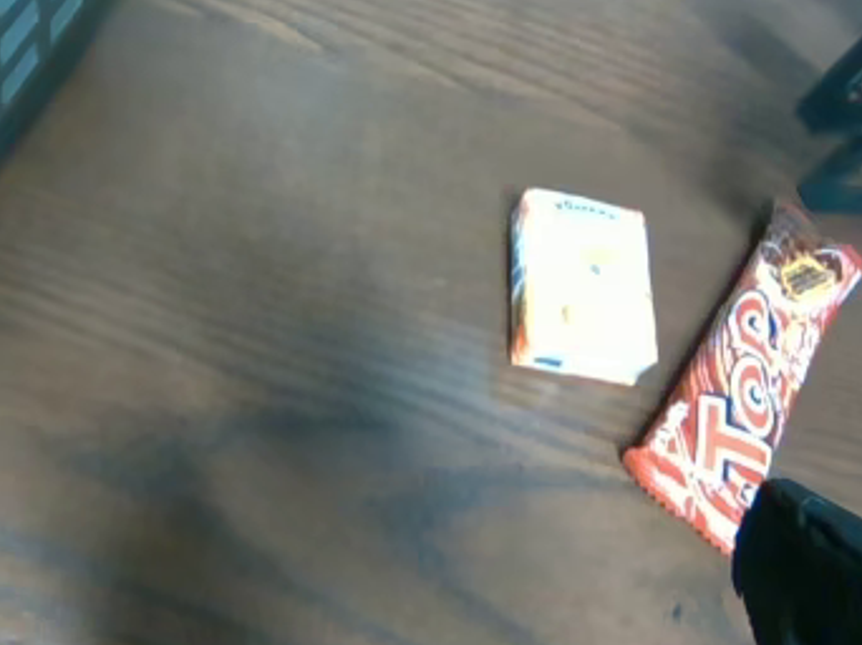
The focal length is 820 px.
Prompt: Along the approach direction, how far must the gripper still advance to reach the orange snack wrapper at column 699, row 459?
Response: 0.167 metres

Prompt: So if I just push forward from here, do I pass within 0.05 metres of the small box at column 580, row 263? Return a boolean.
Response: false

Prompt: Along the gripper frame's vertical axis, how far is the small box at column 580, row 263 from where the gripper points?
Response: down by 0.080 metres

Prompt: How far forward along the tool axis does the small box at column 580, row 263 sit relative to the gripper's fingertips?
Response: 0.217 metres

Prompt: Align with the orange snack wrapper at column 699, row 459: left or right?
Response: right

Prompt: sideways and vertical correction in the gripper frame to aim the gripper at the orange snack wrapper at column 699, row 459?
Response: right by 0.133 metres, down by 0.137 metres

